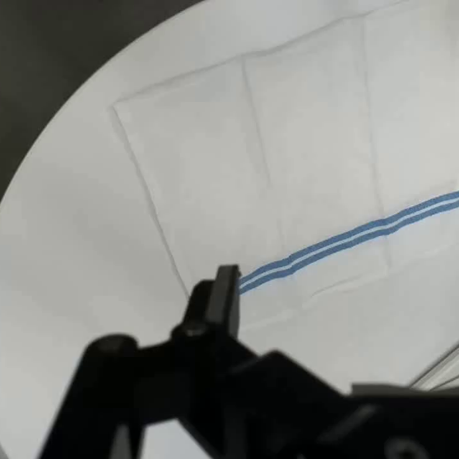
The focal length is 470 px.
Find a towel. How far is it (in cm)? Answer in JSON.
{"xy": [300, 144], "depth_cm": 53.5}
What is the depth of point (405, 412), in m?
0.091
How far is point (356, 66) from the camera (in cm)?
52.2
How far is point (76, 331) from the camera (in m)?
0.542
